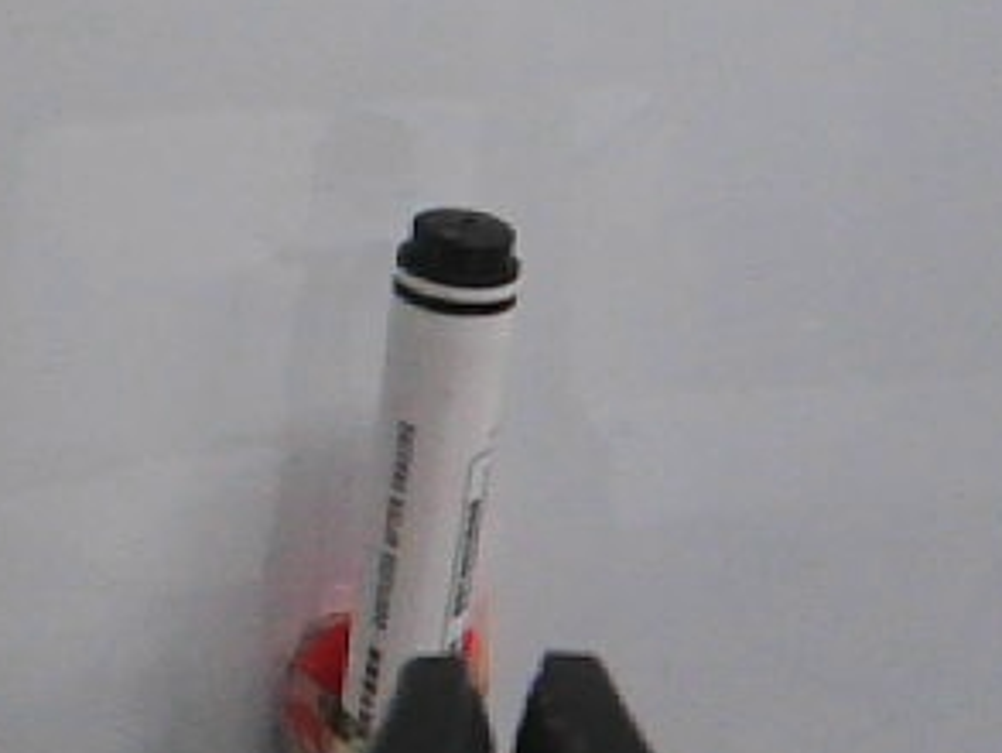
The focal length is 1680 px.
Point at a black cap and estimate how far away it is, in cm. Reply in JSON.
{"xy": [456, 244], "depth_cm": 19.5}
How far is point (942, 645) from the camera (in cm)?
29.1
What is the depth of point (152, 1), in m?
0.20
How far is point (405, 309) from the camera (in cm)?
19.6
